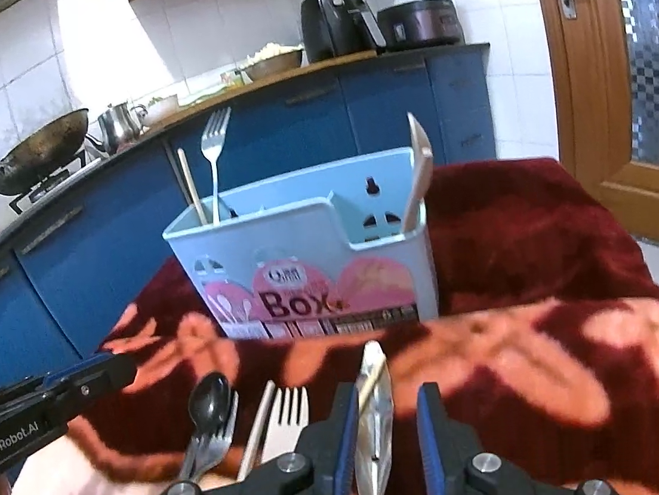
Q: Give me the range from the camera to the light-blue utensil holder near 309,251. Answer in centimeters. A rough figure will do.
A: About 22 centimeters from the camera.
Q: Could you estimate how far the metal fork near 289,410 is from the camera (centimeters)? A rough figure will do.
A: That's 21 centimeters.
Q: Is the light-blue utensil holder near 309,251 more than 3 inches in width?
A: Yes
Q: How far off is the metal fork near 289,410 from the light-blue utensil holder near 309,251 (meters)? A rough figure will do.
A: 0.10 meters or so.
